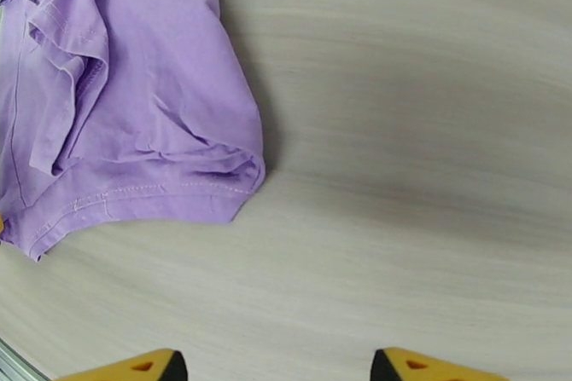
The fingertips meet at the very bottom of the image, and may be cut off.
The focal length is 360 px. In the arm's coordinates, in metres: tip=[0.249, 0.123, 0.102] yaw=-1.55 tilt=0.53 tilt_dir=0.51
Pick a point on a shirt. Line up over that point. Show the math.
Shirt: pixel (116, 99)
Spot straight below the gripper: (338, 283)
Error right in the picture ~ -0.138 m
Error up in the picture ~ 0.107 m
Picture right, in the arm's axes = (cos(yaw), sin(yaw)) = (cos(-1.55), sin(-1.55)) = (0.021, -1.000)
Picture up, in the arm's axes = (-sin(yaw), cos(yaw)) = (1.000, 0.021)
Move = error right * picture right + error up * picture up = -0.138 * (0.021, -1.000) + 0.107 * (1.000, 0.021) = (0.104, 0.140) m
Goal = tip + move = (0.249, 0.123) + (0.104, 0.140) = (0.353, 0.263) m
Length of the move = sqrt(0.104**2 + 0.140**2) = 0.174 m
Lined up before the move (within 0.02 m)? 0.174 >= 0.02, so no
